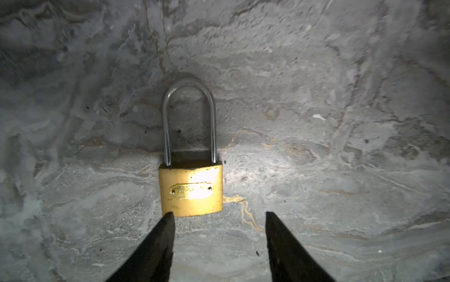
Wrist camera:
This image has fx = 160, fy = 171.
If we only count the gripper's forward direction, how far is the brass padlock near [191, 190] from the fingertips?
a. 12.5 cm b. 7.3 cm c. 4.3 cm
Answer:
c
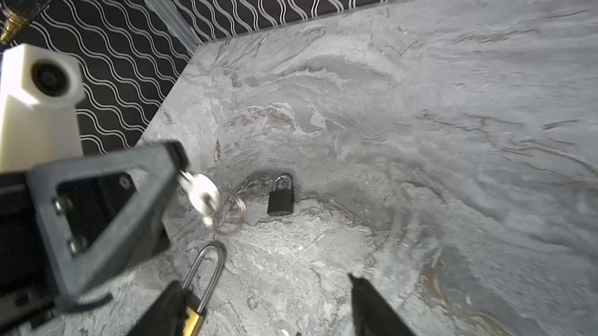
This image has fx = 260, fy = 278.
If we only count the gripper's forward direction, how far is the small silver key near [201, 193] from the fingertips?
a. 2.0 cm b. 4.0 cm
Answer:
b
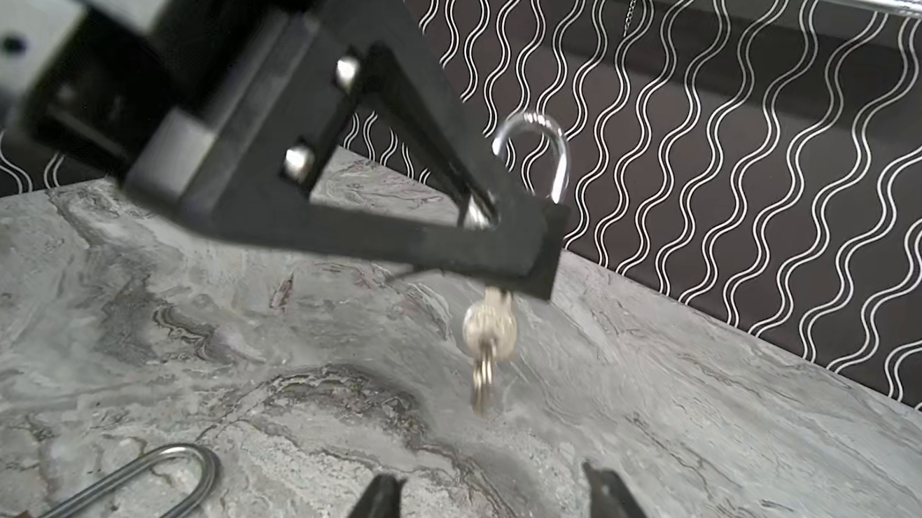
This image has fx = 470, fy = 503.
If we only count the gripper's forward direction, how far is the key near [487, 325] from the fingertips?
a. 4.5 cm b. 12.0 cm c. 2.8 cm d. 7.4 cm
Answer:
a
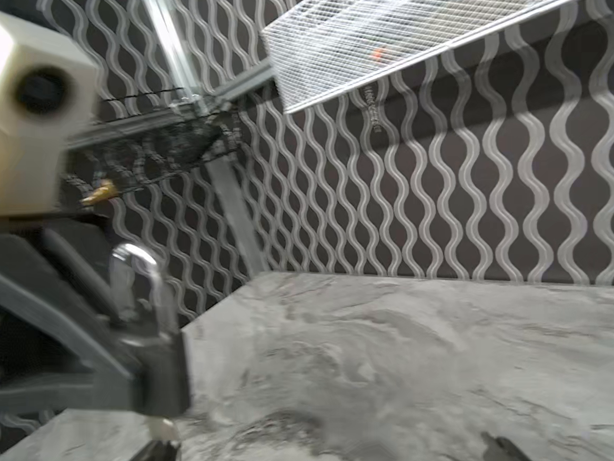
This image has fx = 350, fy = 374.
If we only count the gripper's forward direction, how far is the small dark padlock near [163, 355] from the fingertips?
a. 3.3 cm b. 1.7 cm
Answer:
a
